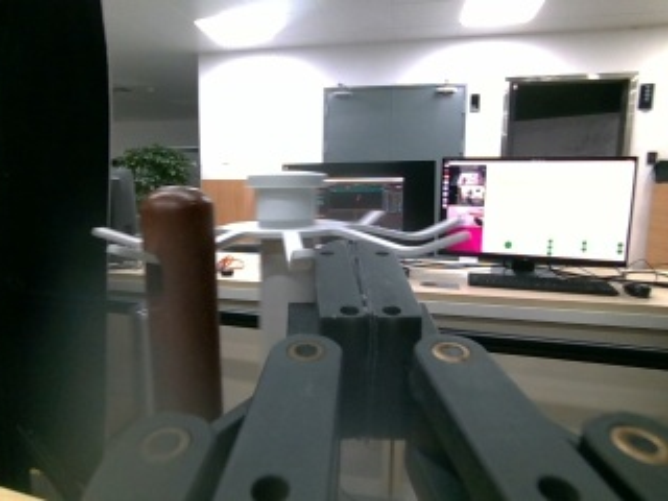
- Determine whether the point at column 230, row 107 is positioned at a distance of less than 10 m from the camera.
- yep
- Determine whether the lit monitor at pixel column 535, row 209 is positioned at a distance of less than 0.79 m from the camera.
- nope
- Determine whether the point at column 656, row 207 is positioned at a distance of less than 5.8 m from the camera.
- yep
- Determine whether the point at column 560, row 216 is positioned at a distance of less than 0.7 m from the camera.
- nope
